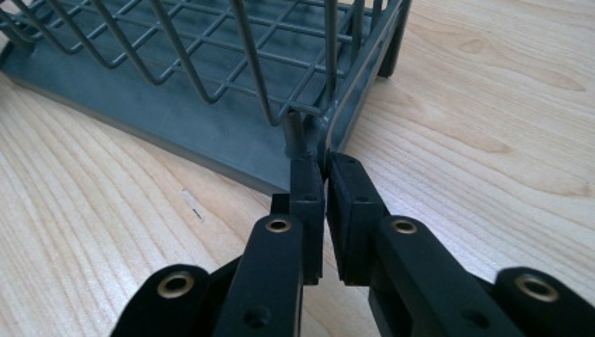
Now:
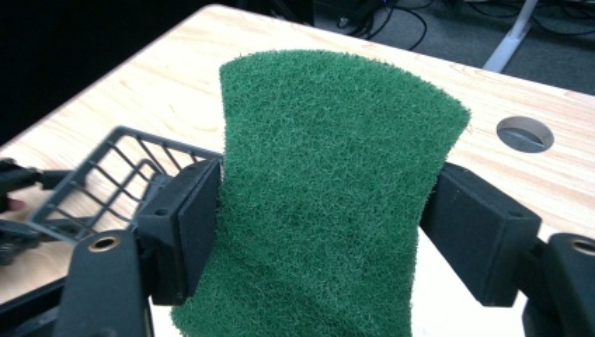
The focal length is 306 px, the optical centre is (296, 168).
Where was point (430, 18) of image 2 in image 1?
out of view
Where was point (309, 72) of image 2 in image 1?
out of view
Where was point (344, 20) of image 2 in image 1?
out of view
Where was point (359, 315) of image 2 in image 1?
out of view
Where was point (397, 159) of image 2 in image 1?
out of view
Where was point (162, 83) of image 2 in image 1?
out of view
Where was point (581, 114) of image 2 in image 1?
out of view
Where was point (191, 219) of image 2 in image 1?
on the gripper
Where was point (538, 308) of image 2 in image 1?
on the gripper
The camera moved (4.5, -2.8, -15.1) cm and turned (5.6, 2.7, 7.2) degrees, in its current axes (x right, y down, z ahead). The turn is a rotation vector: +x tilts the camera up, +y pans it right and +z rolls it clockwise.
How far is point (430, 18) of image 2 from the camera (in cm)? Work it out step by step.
Same point in image 1: out of view, so can't triangulate
Depth ≈ 153.2 cm
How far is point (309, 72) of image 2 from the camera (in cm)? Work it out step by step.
Same point in image 1: out of view, so can't triangulate
Depth ≈ 7.7 cm
